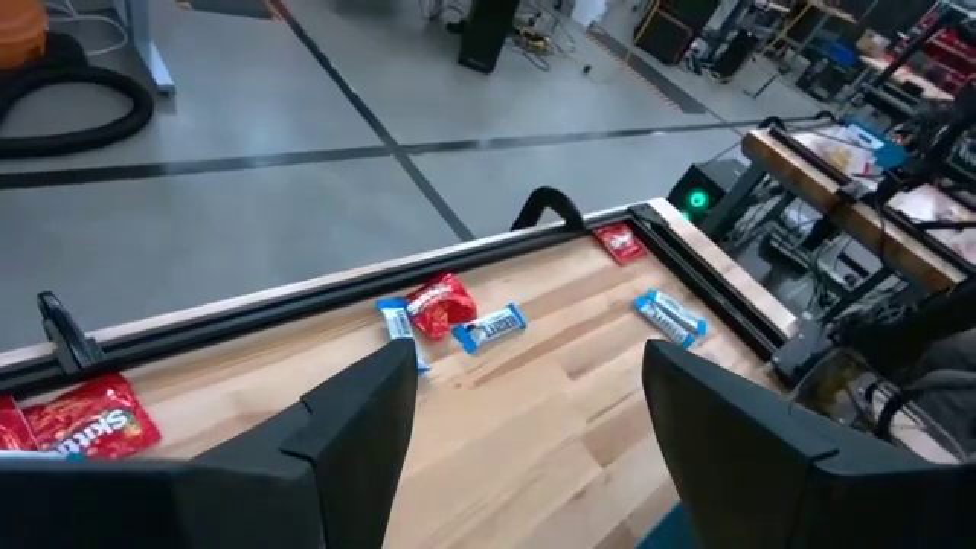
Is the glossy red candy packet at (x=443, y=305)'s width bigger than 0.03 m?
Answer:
yes
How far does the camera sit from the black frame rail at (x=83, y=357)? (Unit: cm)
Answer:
about 36.4 cm
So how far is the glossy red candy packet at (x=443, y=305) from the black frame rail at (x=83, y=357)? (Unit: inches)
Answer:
about 12.2 in
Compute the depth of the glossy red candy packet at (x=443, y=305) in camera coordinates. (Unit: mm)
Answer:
about 541 mm
